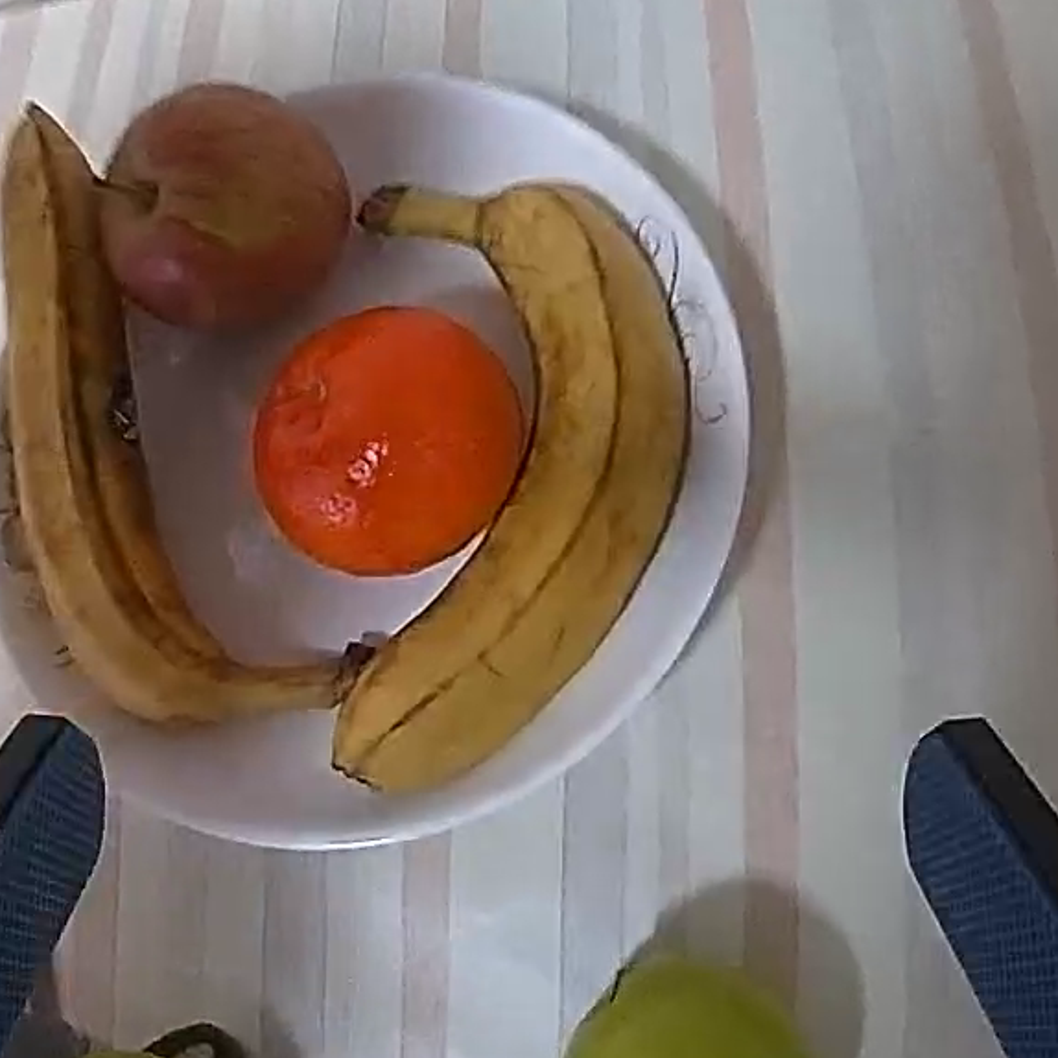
[request] In a horizontally flipped print of this photo, which half, right or left, should you tell a friend to check for the part of the white plate at pixel (255, 780)?
[reply] right
[request] Turning the image 90 degrees clockwise, in which half would the white plate at pixel (255, 780) land, top or bottom?
[reply] top
